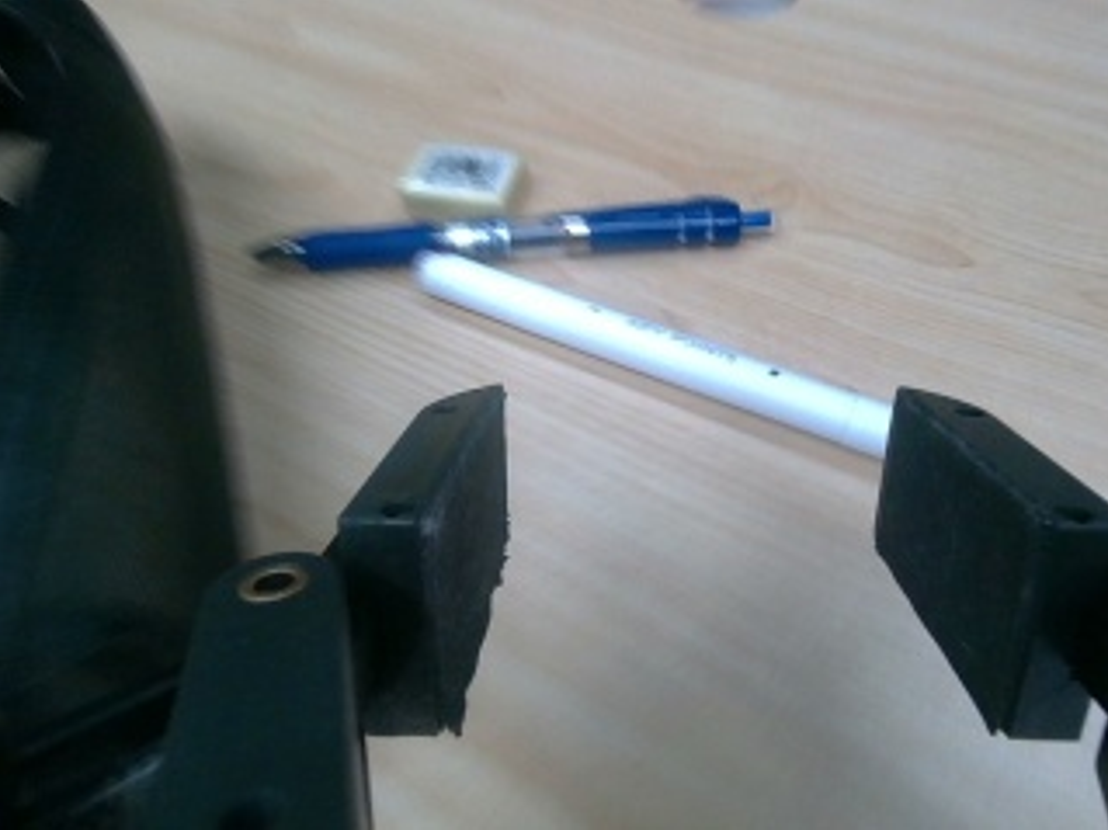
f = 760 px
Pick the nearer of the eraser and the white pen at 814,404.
The white pen
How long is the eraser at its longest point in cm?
3.4 cm
